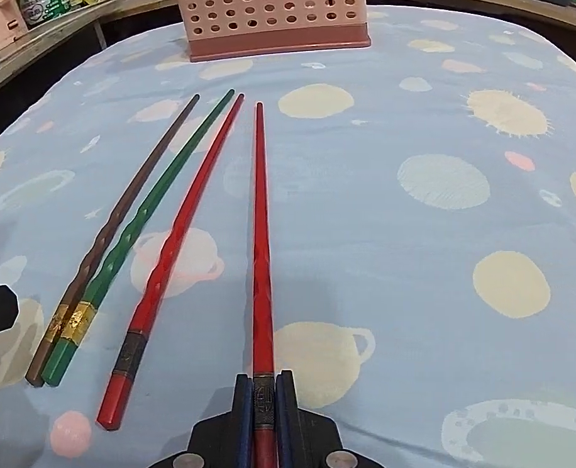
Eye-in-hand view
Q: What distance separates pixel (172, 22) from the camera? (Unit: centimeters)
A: 65
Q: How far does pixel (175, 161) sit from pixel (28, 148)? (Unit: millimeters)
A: 189
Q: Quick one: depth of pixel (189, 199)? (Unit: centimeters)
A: 20
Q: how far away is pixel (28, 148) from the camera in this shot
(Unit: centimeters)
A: 30
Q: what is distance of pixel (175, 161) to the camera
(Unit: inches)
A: 9
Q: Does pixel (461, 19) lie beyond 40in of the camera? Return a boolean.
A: False
